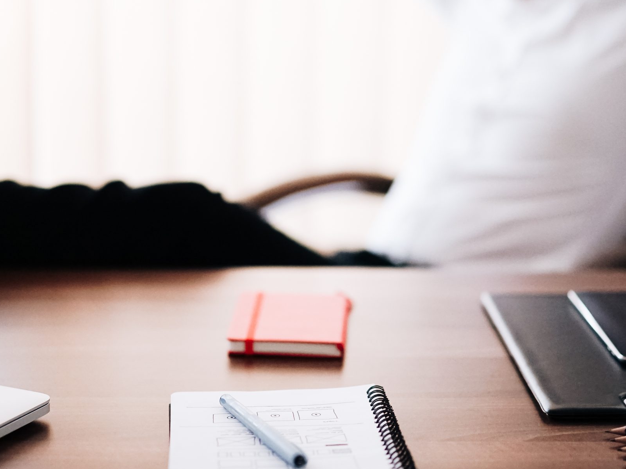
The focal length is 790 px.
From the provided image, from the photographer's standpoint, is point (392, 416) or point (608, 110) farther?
point (608, 110)

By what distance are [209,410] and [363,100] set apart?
1443 mm

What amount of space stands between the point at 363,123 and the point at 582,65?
753 mm

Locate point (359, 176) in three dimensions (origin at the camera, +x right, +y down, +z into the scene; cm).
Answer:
(9, -11, 154)

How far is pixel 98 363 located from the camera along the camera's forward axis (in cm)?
70

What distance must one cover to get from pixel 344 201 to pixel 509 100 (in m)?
0.80

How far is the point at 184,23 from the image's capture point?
1.90 meters

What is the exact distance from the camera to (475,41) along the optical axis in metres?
1.46

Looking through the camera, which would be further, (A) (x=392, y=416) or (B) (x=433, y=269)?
(B) (x=433, y=269)

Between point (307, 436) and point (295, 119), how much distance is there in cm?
146

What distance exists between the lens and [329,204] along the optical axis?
2097 mm

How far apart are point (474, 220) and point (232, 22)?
872 mm

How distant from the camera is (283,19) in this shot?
1911 millimetres

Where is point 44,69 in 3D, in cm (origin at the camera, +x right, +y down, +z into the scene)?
(-65, -40, 190)

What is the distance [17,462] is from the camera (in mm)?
544

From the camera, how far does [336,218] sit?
2.10 m

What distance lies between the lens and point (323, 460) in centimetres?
54

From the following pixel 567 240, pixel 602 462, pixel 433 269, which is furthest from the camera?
pixel 567 240

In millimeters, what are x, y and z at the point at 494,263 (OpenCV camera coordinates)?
(303, 48, 1327)

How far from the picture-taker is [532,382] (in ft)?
2.17

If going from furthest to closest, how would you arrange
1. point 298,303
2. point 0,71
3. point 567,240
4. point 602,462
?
1. point 0,71
2. point 567,240
3. point 298,303
4. point 602,462

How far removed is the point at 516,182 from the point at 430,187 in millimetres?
153

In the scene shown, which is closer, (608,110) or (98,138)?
(608,110)
